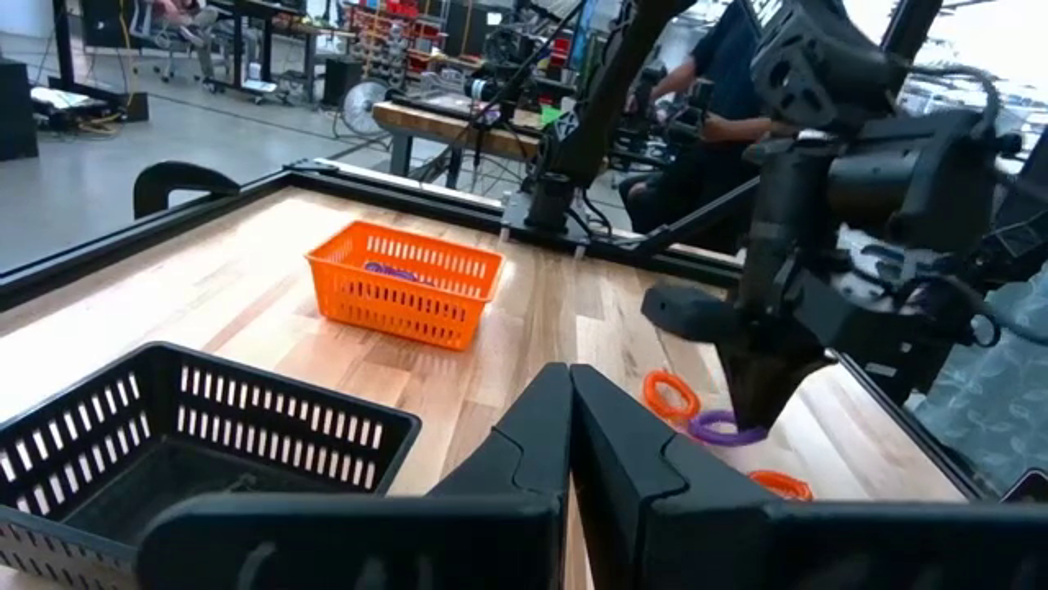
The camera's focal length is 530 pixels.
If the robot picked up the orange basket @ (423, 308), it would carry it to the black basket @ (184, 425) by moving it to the left in the frame.
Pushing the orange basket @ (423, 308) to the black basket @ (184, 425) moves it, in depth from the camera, closer
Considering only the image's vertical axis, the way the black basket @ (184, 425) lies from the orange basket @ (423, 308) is down.
